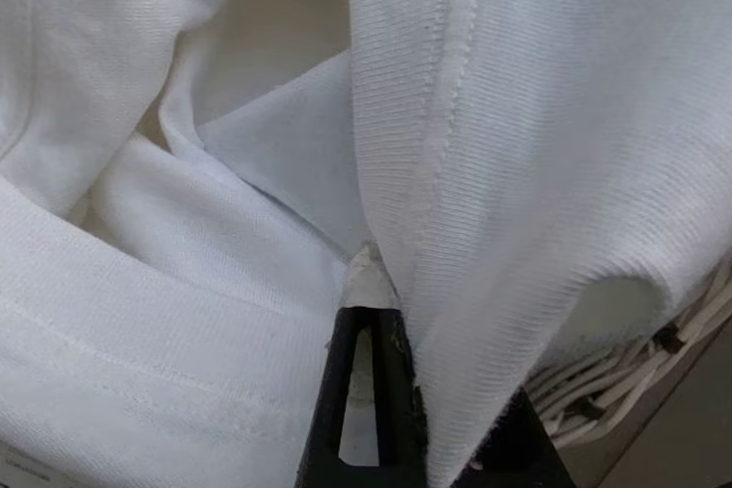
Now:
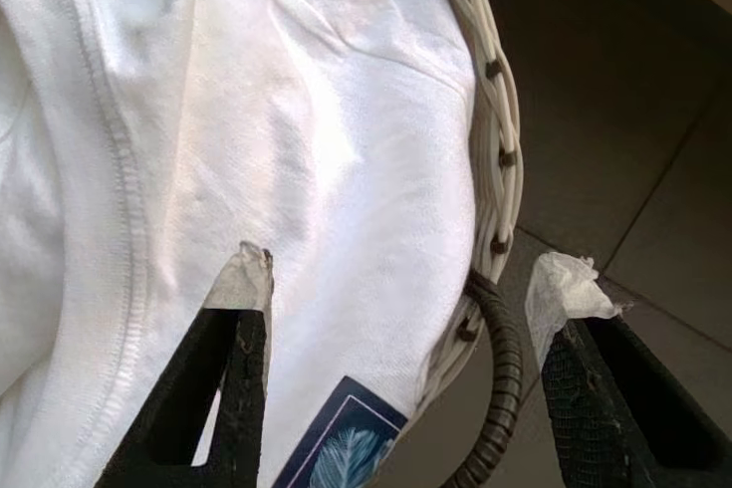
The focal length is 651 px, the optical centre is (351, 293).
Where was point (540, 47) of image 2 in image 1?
out of view
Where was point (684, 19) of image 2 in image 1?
out of view
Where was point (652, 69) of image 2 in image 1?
out of view
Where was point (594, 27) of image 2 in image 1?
out of view
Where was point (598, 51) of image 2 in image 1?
out of view
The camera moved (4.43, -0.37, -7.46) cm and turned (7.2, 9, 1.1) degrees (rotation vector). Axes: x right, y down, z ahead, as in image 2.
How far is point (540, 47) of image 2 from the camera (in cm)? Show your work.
Same point in image 1: out of view, so can't triangulate
Depth by eye ~ 61.1 cm
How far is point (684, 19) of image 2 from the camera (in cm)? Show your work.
Same point in image 1: out of view, so can't triangulate
Depth by eye ~ 58.8 cm
